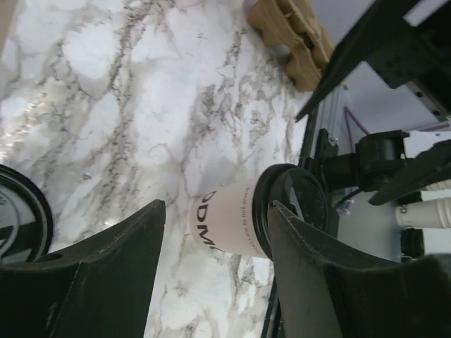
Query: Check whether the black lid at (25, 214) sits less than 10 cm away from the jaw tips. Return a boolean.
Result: false
